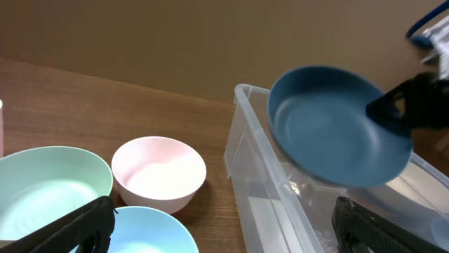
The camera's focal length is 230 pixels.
the container at x=285, y=201 sideways correction - Right 51 mm
gripper advance to level with the pink bowl at x=158, y=165 - 213 mm
range to the blue bowl at x=353, y=154 from gripper tips - 256 mm
the pink bowl at x=158, y=165 sideways distance from gripper - Left 101 mm
